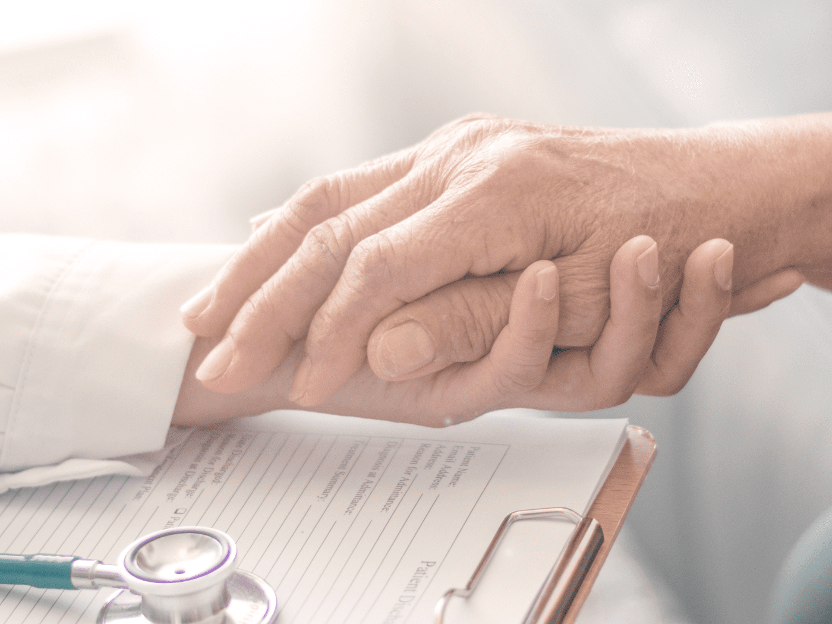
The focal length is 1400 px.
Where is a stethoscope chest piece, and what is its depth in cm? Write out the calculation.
Location: (183, 601)
Endpoints: (98, 616), (268, 587)
Size in pixels = √((268 - 98)² + (616 - 587)²) = 172 px
Real size ≈ 4.5 cm
Depth = focal length · real size / size in pixels = 1400 · 4.5 / 172 = 36.6 cm
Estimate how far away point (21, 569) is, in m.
0.384
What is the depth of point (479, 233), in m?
0.450
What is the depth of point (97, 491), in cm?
44.8
